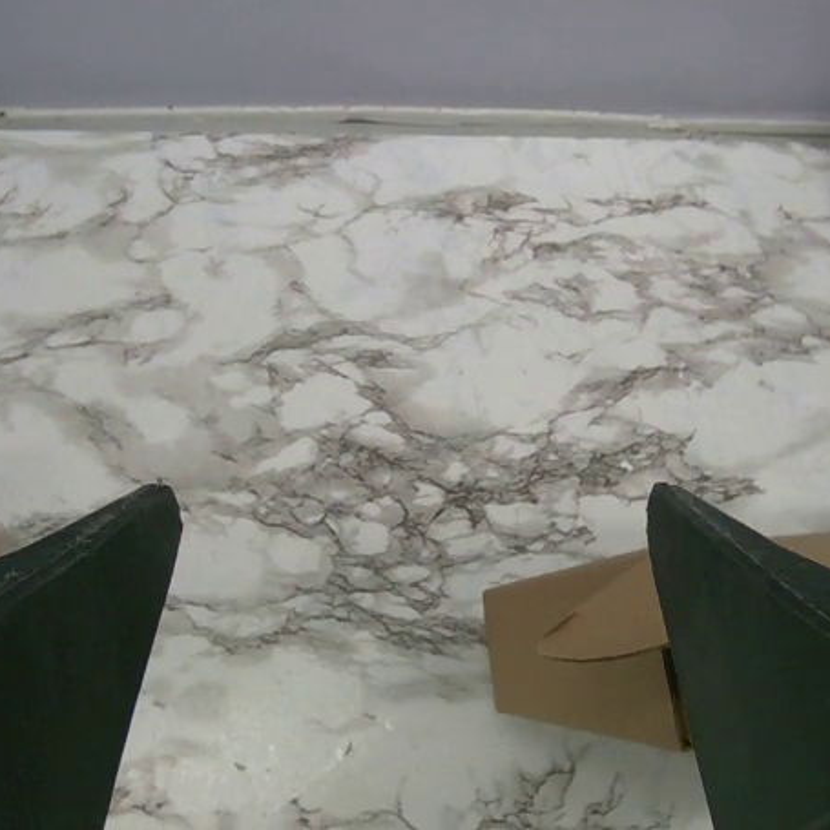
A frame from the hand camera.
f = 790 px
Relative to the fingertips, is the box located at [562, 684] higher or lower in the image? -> Lower.
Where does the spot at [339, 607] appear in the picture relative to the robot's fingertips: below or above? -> Below.
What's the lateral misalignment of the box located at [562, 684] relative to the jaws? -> 5.9 cm to the right.
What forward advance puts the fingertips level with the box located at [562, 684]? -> Approx. 5.0 cm.
